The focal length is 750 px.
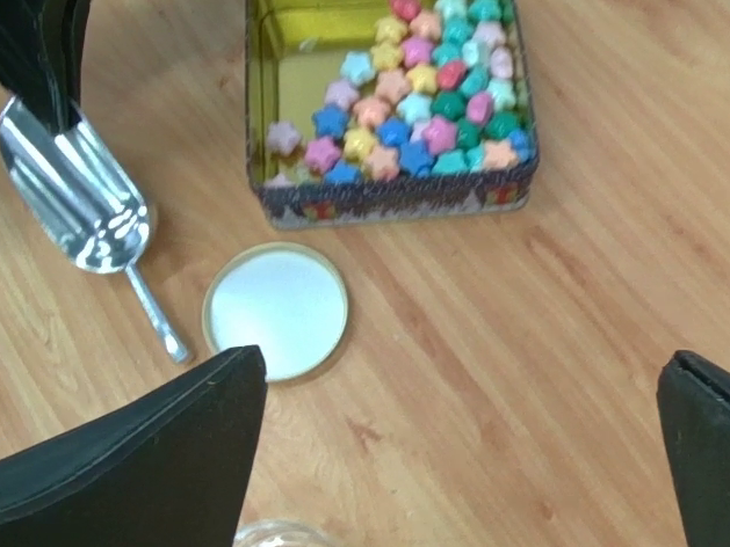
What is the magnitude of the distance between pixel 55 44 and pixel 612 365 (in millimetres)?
356

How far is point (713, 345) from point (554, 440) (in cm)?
11.6

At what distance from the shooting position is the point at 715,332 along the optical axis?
43.7 cm

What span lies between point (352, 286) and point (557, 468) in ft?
0.538

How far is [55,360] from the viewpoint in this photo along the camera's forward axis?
1.525ft

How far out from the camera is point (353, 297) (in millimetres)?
464

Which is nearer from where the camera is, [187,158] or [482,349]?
[482,349]

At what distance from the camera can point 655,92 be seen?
0.502 m

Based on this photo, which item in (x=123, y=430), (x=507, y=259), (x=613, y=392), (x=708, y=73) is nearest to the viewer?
(x=123, y=430)

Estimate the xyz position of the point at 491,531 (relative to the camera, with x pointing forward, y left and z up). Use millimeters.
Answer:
(407, -71, -143)

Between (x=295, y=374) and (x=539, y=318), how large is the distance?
15.0 cm

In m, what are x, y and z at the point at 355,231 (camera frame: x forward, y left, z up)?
(0.481, 0.004, 0.027)

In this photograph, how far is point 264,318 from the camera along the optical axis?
18.12 inches

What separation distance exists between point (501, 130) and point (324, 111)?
0.116 m

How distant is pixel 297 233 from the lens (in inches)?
19.05

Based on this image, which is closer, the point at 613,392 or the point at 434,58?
the point at 613,392

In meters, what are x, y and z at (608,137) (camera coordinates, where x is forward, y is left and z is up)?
(0.492, -0.166, 0.093)

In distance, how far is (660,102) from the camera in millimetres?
499

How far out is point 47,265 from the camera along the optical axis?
488 mm

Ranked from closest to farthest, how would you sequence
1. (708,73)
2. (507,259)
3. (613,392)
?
(613,392), (507,259), (708,73)

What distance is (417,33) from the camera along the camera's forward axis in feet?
1.694

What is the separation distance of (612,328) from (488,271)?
0.084 m

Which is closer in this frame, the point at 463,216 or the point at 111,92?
the point at 463,216
